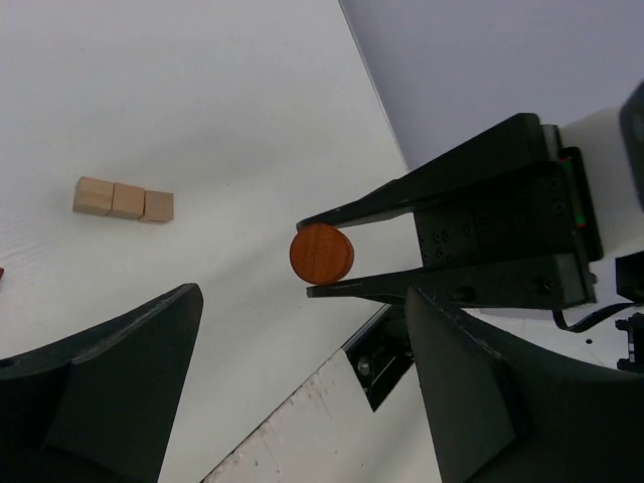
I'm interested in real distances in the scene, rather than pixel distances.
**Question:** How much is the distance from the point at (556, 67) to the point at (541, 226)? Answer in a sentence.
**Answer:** The Euclidean distance from the point at (556, 67) to the point at (541, 226) measures 580 mm.

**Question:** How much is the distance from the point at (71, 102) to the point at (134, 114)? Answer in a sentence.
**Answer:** The Euclidean distance from the point at (71, 102) to the point at (134, 114) measures 62 mm.

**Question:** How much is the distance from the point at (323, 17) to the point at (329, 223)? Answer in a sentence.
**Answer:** The Euclidean distance from the point at (323, 17) to the point at (329, 223) measures 619 mm.

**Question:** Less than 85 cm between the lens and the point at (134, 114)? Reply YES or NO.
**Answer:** YES

